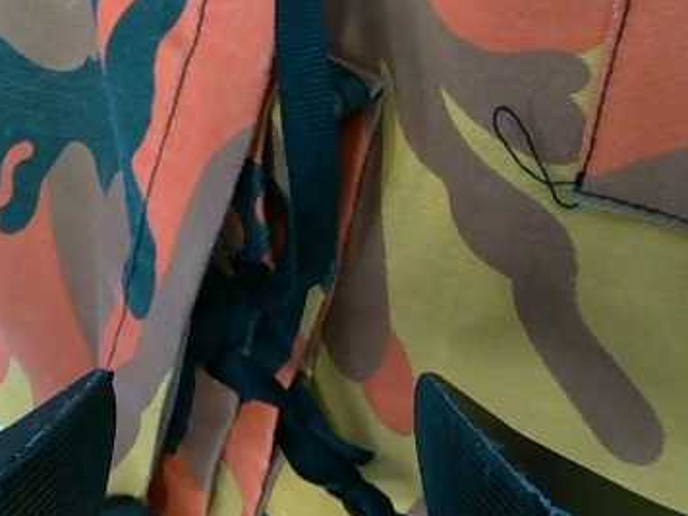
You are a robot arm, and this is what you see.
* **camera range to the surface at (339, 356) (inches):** 6.9
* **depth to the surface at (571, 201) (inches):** 5.3
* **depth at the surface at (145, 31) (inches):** 6.4
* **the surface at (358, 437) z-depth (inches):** 7.0
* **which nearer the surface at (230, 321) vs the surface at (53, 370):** surface at (230, 321)
